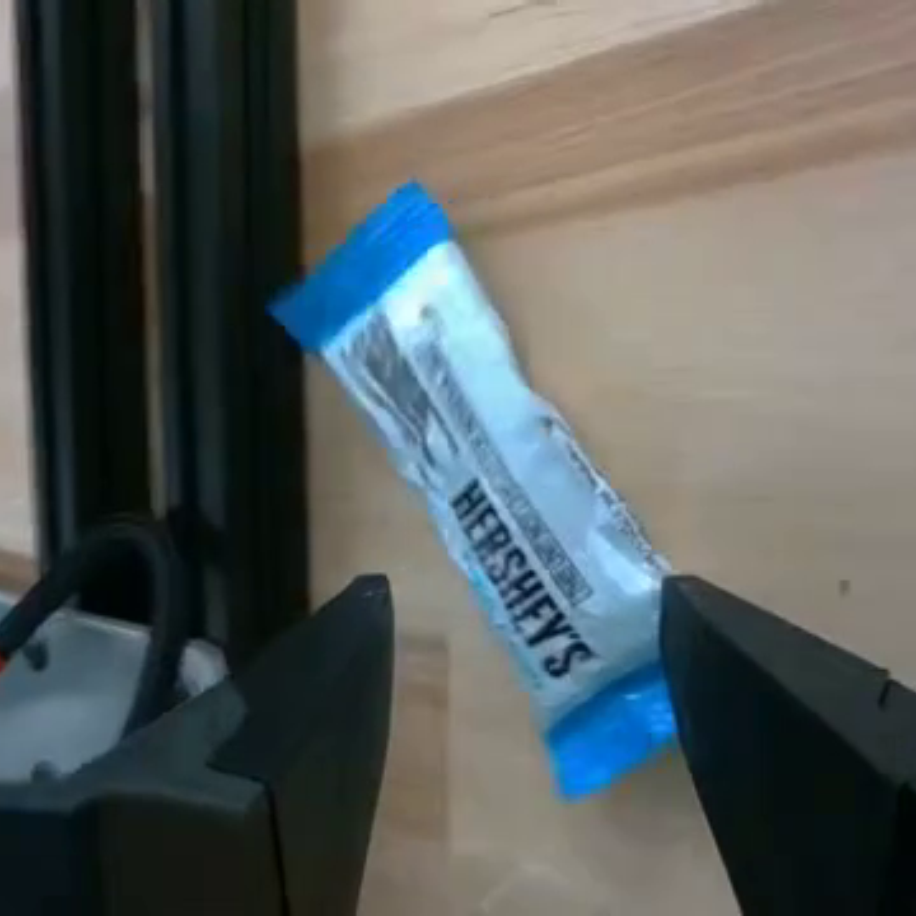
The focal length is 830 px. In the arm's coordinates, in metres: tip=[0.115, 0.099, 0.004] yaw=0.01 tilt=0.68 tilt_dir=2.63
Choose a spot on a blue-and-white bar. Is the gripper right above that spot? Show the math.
Blue-and-white bar: at (479, 530)
Where the gripper would land: (583, 591)
Gap right in the image ≈ -0.019 m
Gap up in the image ≈ 0.007 m
Image right, in the arm's axes = (cos(yaw), sin(yaw)) = (cos(0.01), sin(0.01)) = (1.000, 0.010)
Image up, in the arm's axes = (-sin(yaw), cos(yaw)) = (-0.010, 1.000)
Move = gap right × image right + gap up × image up = -0.019 × (1.000, 0.010) + 0.007 × (-0.010, 1.000) = (-0.019, 0.007) m
Target = tip + move = (0.115, 0.099) + (-0.019, 0.007) = (0.096, 0.106) m
Length of the move = √((-0.019)² + 0.007²) = 0.02025 m
Lined up (within 0.02 m)? 0.02025 ≥ 0.02, so no
